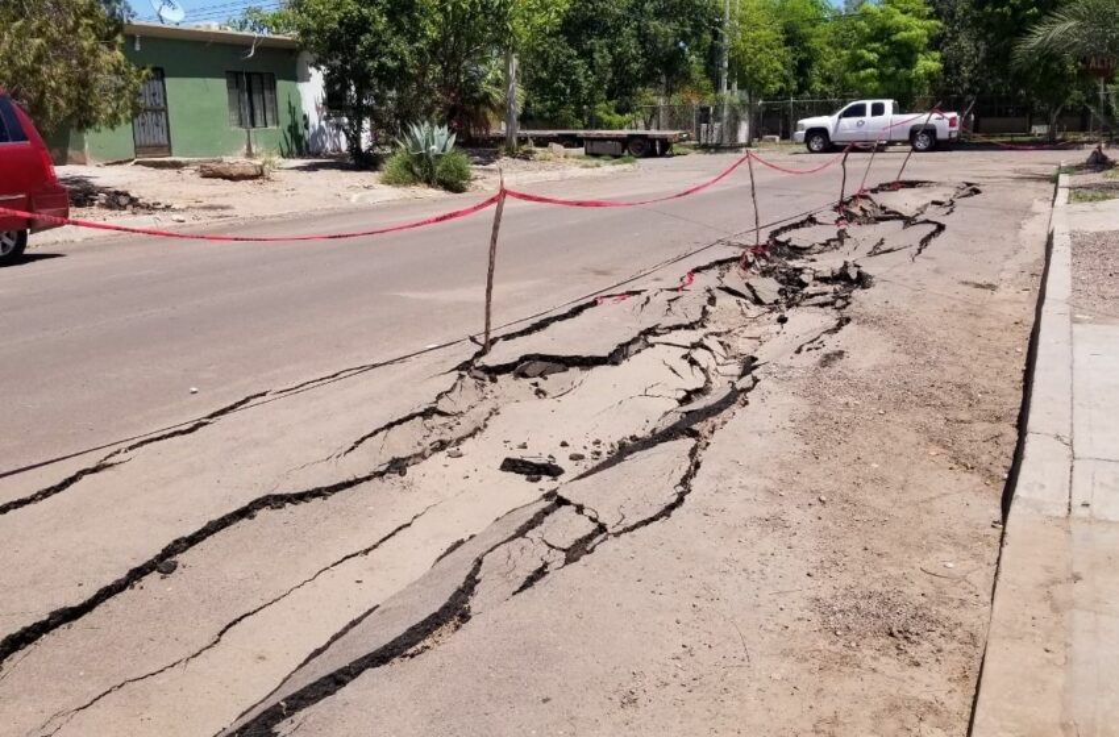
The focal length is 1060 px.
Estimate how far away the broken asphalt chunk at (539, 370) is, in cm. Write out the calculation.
Endpoints: (514, 369), (567, 369)
Real size ≈ 35.7 cm
Size in the image = 567 - 514 = 53 px
Distance from the camera = focal length × real size / size in the image = 1060 × 35.7 / 53 = 714.0 cm
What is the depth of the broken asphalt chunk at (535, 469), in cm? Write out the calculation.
Endpoints: (500, 465), (563, 471)
Real size ≈ 33.3 cm
Size in the image = √((563 - 500)² + (471 - 465)²) = 63 px
Distance from the camera = focal length × real size / size in the image = 1060 × 33.3 / 63 = 560.3 cm
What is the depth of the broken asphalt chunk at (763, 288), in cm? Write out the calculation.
Endpoints: (747, 286), (780, 286)
Real size ≈ 32.0 cm
Size in the image = 780 - 747 = 33 px
Distance from the camera = focal length × real size / size in the image = 1060 × 32.0 / 33 = 1027.9 cm
